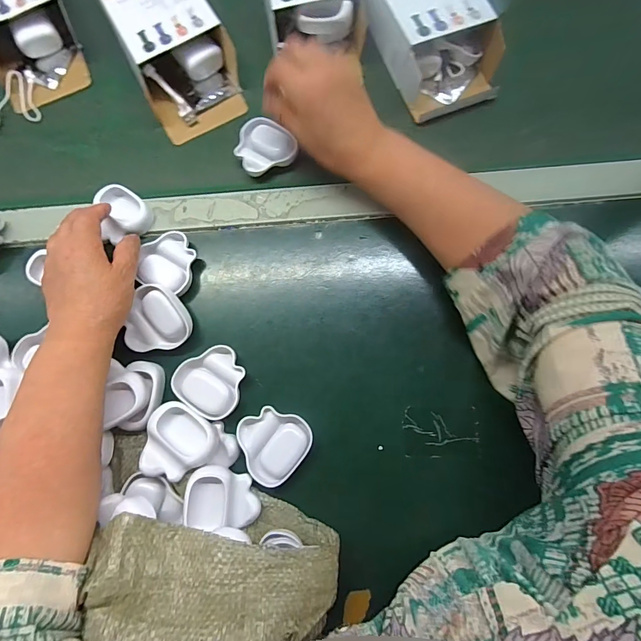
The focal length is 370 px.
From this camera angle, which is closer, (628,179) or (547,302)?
(547,302)

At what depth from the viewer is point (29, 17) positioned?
405mm

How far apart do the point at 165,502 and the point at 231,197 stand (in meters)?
0.30

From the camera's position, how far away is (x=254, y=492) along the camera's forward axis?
0.33 meters

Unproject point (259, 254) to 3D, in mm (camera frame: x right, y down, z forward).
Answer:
(-63, -68, 379)

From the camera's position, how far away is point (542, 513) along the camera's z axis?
0.785 feet

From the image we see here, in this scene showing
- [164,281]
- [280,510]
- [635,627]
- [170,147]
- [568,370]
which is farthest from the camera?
[170,147]

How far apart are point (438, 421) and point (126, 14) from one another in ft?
1.69

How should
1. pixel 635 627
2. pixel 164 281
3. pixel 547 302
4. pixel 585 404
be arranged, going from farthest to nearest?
pixel 164 281 → pixel 547 302 → pixel 585 404 → pixel 635 627

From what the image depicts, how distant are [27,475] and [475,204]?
388 millimetres

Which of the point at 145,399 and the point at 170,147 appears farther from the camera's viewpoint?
the point at 170,147

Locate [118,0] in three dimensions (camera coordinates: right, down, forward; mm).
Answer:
(-211, -335, 388)

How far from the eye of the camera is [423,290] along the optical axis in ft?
1.20

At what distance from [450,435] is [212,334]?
0.801ft

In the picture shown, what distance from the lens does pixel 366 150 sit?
331 millimetres

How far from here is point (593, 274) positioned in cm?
27.2

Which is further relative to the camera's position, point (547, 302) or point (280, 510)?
point (280, 510)

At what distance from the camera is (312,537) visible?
317mm

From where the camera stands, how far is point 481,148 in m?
0.39

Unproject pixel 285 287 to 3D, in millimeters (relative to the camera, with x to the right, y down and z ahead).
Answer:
(-35, -33, 369)

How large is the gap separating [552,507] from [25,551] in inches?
13.23

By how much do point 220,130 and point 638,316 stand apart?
1.383ft

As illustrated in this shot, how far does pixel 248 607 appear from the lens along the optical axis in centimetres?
25.4
